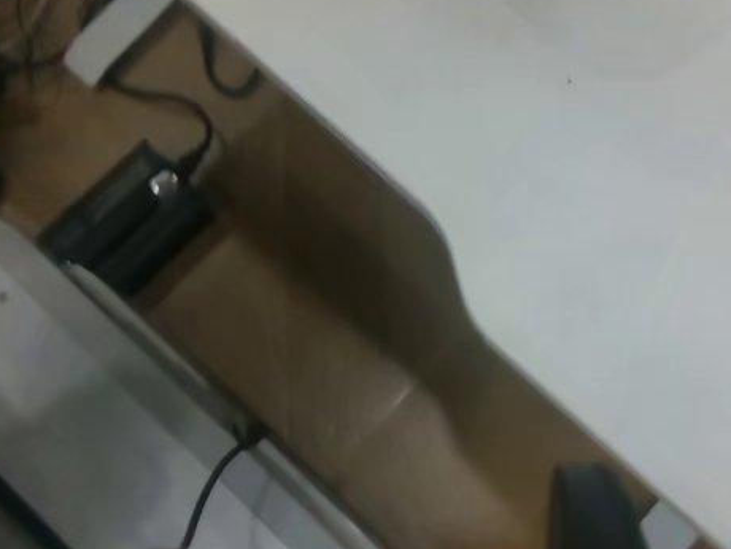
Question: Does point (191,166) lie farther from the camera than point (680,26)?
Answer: Yep.

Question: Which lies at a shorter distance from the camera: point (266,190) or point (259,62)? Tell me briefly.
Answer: Point (259,62) is closer to the camera.

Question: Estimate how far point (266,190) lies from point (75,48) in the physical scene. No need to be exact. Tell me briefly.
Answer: Roughly 13 in.

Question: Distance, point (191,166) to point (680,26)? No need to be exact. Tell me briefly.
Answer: About 39 in apart.

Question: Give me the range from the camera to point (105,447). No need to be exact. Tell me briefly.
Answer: 28 in.

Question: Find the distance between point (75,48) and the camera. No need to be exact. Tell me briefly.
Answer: Somewhere near 54 in.

